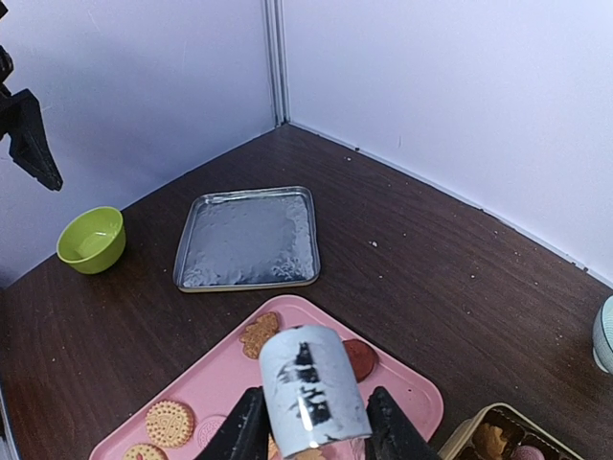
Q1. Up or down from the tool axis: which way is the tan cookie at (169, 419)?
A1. Move down.

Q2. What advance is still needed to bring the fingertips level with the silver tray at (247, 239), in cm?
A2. Approx. 33.2 centimeters.

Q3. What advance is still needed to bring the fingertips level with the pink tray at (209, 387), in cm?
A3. Approx. 13.6 centimeters.

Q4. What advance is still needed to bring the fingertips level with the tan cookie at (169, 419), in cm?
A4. Approx. 9.5 centimeters.

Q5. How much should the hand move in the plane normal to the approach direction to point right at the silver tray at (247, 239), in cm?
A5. You'd move 8.9 centimeters left and 10.2 centimeters down.

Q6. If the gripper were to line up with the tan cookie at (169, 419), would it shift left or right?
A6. Easy: left.

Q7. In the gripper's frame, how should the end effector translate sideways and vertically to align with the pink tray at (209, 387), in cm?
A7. You'd move 10.3 centimeters left and 17.3 centimeters down.

